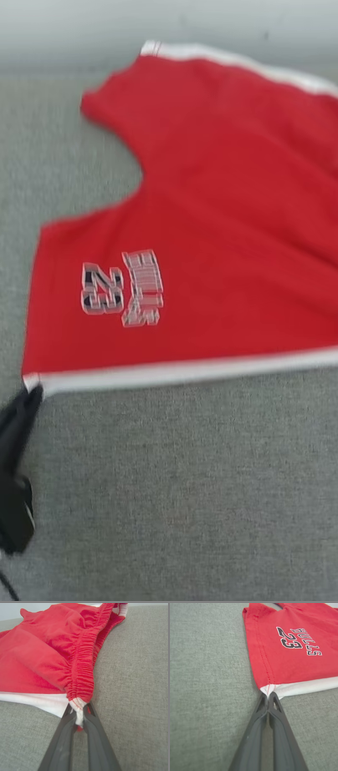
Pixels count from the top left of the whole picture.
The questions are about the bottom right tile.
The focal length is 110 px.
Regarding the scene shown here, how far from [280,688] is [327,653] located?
0.097m

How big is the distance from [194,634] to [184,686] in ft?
0.186

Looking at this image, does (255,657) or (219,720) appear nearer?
(219,720)

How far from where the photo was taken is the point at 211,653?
4.14 inches

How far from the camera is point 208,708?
8.4 cm

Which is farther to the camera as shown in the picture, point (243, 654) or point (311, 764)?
point (243, 654)

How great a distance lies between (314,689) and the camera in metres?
0.115

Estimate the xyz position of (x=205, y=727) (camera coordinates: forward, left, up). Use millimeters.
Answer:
(79, 32, -27)

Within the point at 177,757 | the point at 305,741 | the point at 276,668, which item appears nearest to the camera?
the point at 177,757

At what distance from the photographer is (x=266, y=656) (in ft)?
0.385

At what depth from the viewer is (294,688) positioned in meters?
0.109

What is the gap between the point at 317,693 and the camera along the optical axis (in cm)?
11.7

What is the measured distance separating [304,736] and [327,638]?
6.19 inches

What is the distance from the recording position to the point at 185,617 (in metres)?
0.122

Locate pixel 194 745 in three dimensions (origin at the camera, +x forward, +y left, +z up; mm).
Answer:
(73, 36, -36)

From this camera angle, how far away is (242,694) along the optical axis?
9.4 cm

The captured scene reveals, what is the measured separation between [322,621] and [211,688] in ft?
0.683
